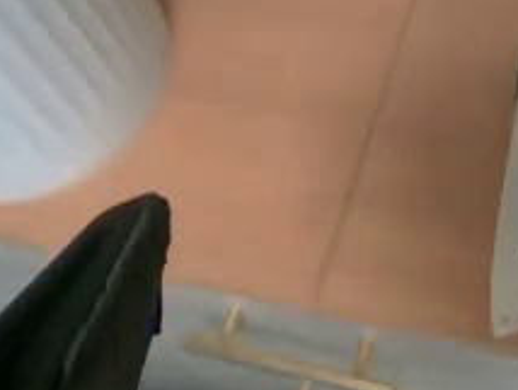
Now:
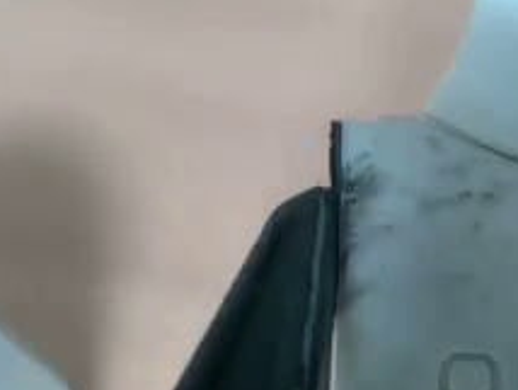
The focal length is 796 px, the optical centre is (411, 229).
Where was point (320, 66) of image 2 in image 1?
out of view
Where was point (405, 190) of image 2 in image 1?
out of view
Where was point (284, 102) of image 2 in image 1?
out of view
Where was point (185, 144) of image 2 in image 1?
out of view
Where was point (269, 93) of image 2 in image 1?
out of view
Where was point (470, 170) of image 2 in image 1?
out of view
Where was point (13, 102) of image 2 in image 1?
out of view
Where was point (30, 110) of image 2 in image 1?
out of view
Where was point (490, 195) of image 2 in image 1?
out of view
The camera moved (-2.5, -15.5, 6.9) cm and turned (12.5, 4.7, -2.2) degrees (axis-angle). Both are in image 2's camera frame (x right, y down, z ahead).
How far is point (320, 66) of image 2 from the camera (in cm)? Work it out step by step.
In image 1: out of view, so can't triangulate
Depth by eye ≈ 56.3 cm
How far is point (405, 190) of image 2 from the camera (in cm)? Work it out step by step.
In image 1: out of view, so can't triangulate
Depth by eye ≈ 11.7 cm
